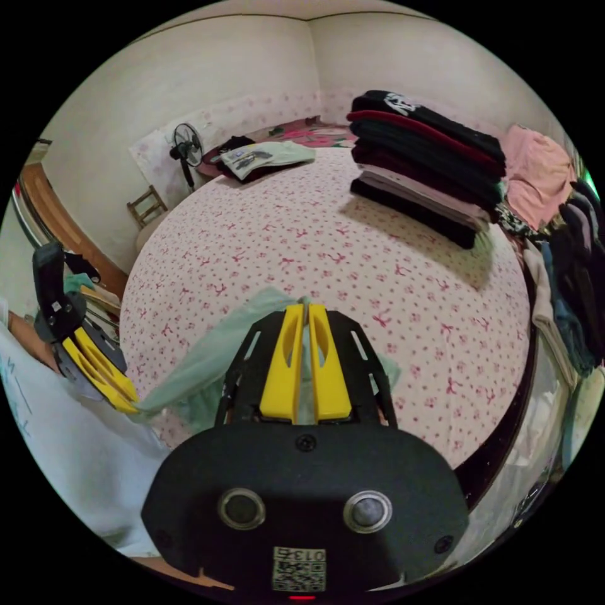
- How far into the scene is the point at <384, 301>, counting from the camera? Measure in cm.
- It's roughly 27.0cm from the lens.
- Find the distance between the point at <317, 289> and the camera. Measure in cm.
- That's 29.6cm.
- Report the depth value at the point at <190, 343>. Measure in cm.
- Approximately 27.8cm.
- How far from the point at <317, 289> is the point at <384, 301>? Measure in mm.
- Somewhere around 113mm.
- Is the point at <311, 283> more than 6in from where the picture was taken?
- Yes.
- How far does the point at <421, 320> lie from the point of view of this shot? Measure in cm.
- 24.6cm from the camera.
